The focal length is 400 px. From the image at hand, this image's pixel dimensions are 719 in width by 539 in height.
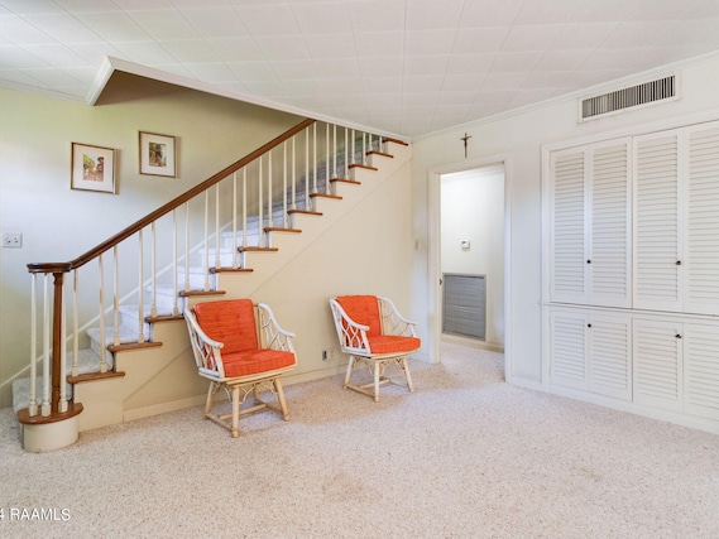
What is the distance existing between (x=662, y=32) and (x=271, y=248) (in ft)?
9.98

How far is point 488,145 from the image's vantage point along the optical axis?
12.4ft

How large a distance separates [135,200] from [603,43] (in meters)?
3.81

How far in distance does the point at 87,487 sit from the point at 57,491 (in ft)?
0.43

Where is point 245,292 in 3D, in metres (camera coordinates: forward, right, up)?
(3.34, -0.96, -0.19)

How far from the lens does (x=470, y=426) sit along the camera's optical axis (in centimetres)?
271

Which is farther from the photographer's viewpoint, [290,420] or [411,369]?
[411,369]

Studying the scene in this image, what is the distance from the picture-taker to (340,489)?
6.44 feet

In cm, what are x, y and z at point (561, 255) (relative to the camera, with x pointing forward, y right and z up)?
(330, 170, 12)

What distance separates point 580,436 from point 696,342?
104 cm

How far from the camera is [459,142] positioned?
405 centimetres

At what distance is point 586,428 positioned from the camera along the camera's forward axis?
2.66m

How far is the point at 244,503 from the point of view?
1861 mm

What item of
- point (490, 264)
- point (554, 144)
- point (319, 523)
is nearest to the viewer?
point (319, 523)

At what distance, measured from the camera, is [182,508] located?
1.82 metres

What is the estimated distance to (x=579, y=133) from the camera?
319 cm

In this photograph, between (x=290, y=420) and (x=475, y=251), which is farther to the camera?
(x=475, y=251)

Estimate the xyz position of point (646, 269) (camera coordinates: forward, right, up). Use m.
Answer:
(2.87, 2.10, 0.00)

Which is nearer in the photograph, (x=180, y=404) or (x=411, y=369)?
(x=180, y=404)

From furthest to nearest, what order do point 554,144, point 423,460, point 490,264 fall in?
1. point 490,264
2. point 554,144
3. point 423,460

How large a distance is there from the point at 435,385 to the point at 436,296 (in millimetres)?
1099

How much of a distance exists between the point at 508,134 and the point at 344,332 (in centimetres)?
236

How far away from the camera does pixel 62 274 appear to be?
7.96 ft
